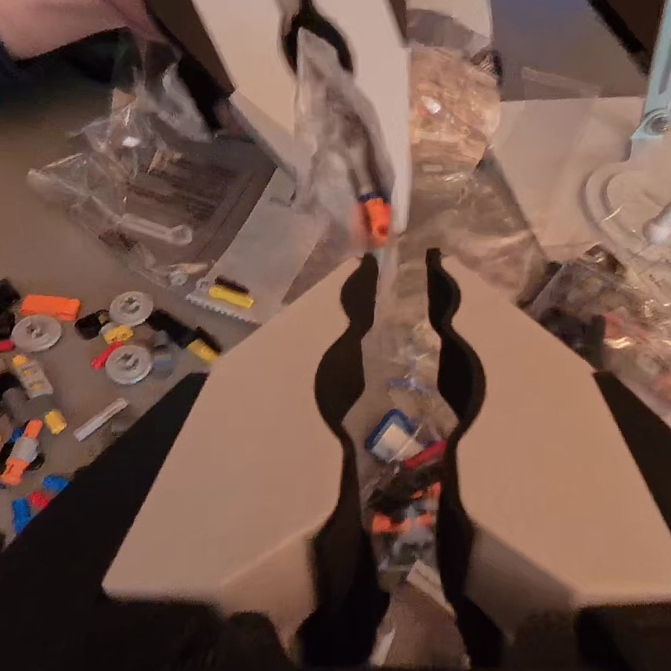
Camera-wise, the surface at 593,283 or the surface at 148,172, which is closer?
[A] the surface at 593,283 [B] the surface at 148,172
=> [A]
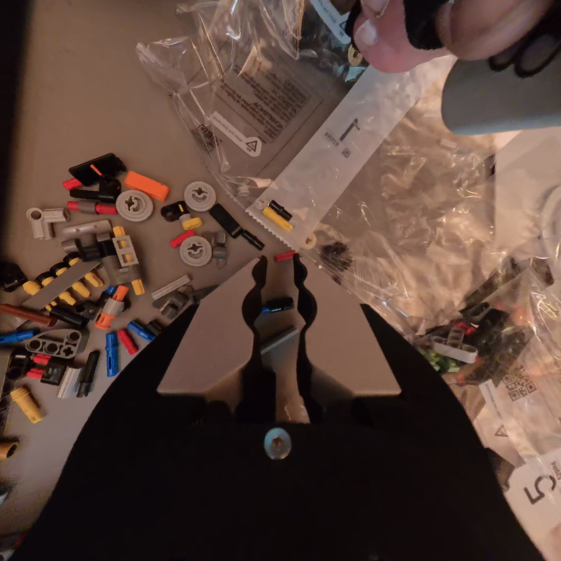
Camera-wise, the surface at 155,353 or the surface at 254,71, which is closer?
[A] the surface at 254,71 [B] the surface at 155,353
=> [B]
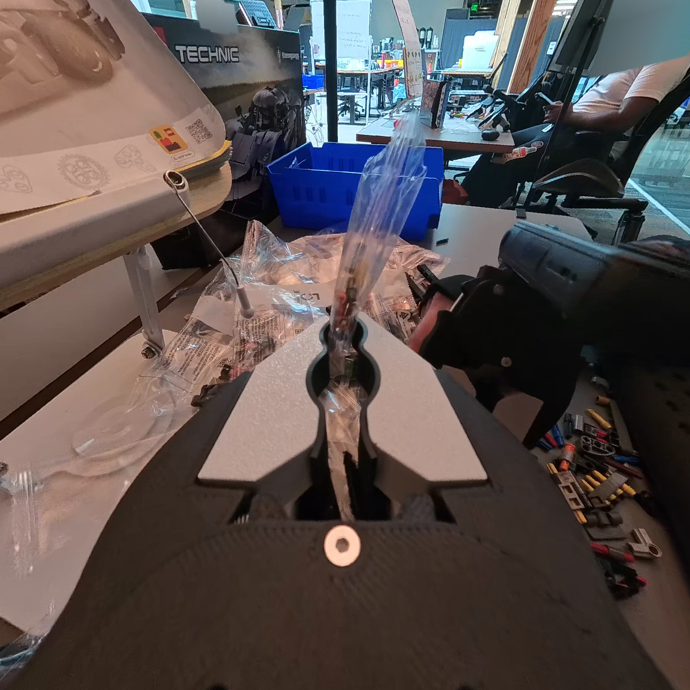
Camera-wise, the surface at 504,37 or the surface at 635,113, which is closer?
[A] the surface at 504,37 [B] the surface at 635,113
=> [B]
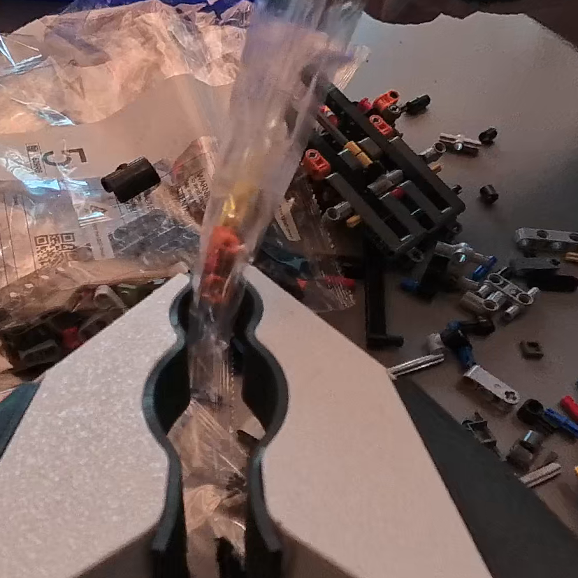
Camera-wise, the surface at 415,483 or the surface at 55,198, which is closer?
[A] the surface at 55,198 [B] the surface at 415,483
=> [B]
